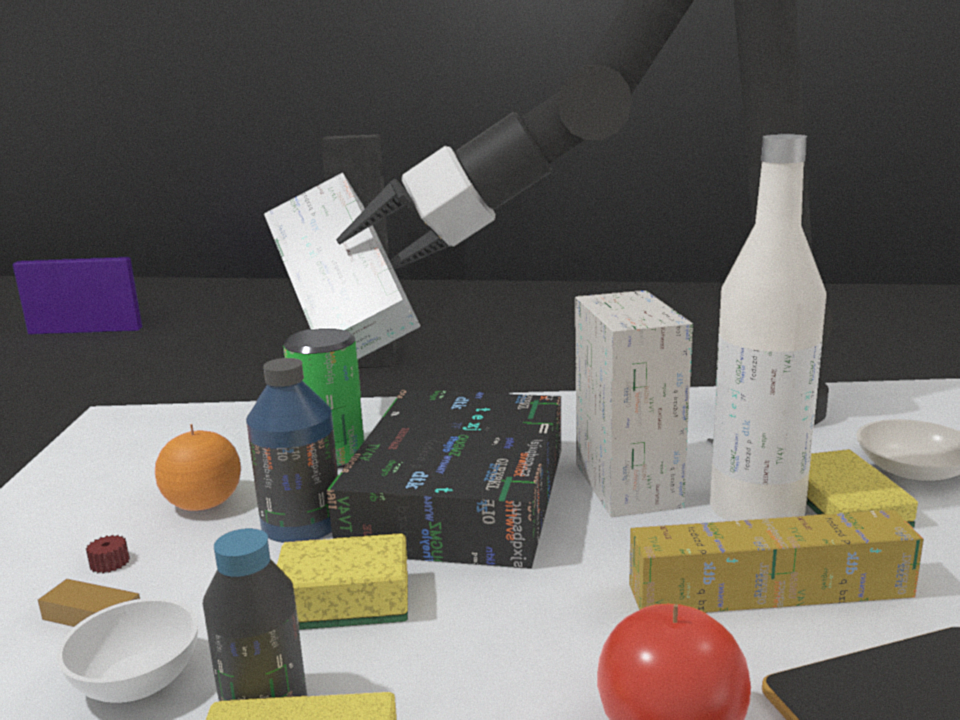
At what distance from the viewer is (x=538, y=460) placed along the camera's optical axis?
706 mm

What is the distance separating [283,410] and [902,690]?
18.05 inches

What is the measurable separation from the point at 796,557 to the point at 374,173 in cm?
237.3

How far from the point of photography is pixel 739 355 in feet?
2.194

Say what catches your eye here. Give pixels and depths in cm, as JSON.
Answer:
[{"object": "gear", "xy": [107, 554], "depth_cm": 67.6}, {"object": "sponge", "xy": [348, 580], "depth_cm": 59.4}]

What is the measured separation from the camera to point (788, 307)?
64.1 centimetres

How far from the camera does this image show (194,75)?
399.3 cm

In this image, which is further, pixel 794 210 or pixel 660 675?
pixel 794 210

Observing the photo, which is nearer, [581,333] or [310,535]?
[310,535]

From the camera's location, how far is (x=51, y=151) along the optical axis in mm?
4248

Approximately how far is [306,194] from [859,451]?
1.989ft

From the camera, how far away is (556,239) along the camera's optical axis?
3943 mm

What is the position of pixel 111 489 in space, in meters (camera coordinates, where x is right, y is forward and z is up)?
(-0.339, 0.813, -0.119)

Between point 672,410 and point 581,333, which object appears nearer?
point 672,410

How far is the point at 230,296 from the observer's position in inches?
156.37

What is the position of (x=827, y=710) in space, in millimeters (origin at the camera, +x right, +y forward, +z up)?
(197, 502, -199)

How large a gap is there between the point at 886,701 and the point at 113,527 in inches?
23.45

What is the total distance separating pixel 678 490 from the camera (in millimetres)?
733
